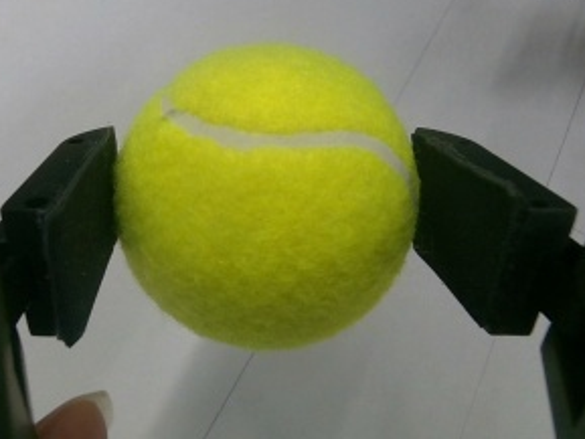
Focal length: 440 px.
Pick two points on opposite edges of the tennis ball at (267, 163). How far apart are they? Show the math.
Actual size: about 5.4 cm
Endpoints: (267, 45), (267, 346)
Size in the image = 346 - 45 = 301 px
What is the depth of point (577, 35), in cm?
29.1
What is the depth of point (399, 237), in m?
0.08
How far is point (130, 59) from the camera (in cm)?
26.0
